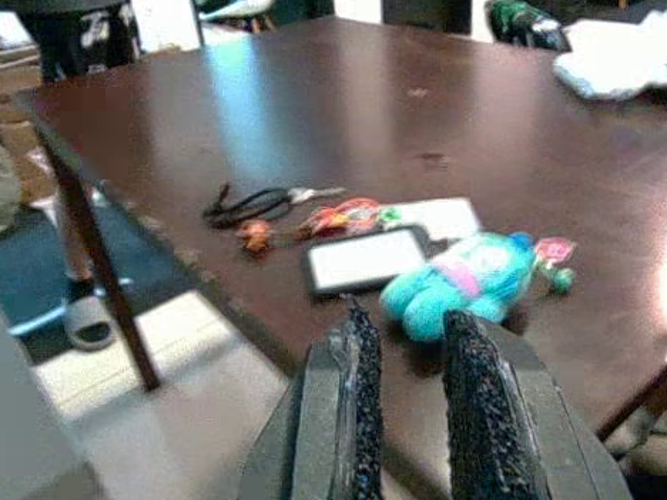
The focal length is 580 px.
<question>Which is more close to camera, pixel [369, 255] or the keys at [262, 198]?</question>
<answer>The nearer one is pixel [369, 255].</answer>
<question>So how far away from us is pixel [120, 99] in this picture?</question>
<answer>88.2 cm.</answer>
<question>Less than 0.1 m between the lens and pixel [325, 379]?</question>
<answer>Yep.</answer>
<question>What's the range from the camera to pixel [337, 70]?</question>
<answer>That's 89.8 cm.</answer>
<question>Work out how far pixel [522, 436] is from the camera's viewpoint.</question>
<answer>Roughly 7.4 cm.</answer>
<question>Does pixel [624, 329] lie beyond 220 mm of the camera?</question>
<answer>Yep.</answer>
